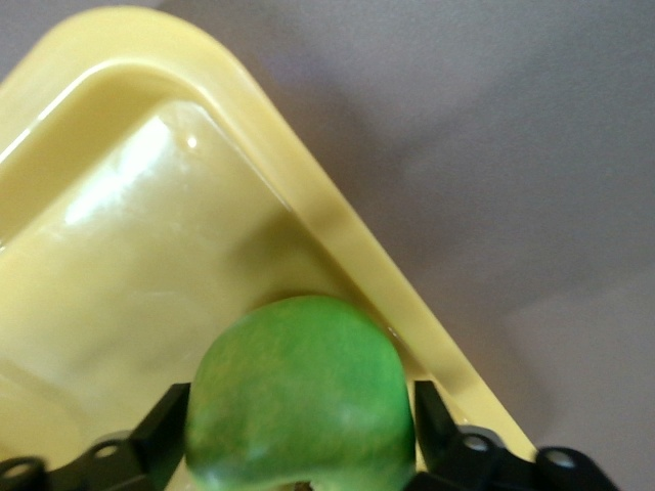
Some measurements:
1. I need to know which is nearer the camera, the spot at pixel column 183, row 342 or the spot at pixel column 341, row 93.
The spot at pixel column 341, row 93
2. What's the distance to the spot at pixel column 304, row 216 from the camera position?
About 12 cm
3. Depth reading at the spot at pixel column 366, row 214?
About 15 cm
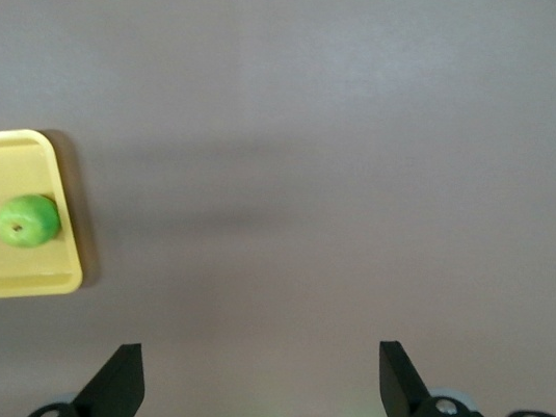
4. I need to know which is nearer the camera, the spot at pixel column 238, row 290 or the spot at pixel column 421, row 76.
The spot at pixel column 421, row 76
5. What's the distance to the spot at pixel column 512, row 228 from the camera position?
About 61 cm
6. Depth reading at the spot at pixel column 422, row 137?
About 58 cm
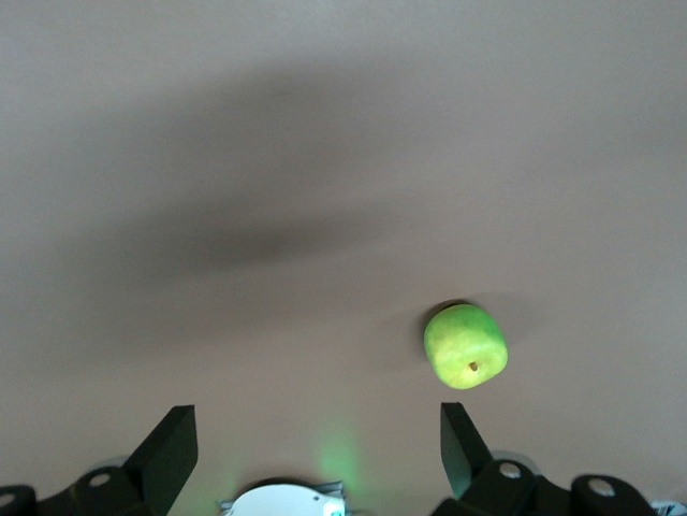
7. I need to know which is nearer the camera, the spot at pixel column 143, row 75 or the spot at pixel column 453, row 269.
The spot at pixel column 143, row 75
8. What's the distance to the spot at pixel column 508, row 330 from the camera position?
About 47 cm
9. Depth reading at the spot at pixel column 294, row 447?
About 55 cm
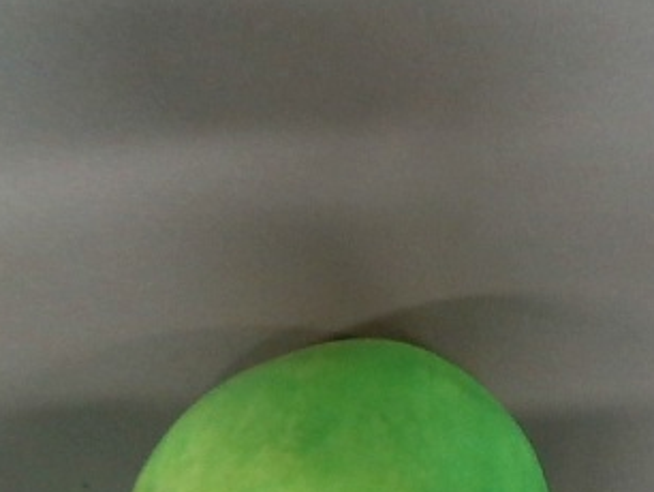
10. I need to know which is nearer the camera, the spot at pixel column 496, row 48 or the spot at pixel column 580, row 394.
The spot at pixel column 496, row 48
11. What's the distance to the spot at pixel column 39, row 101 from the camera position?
About 16 cm
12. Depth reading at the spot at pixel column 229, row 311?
About 17 cm
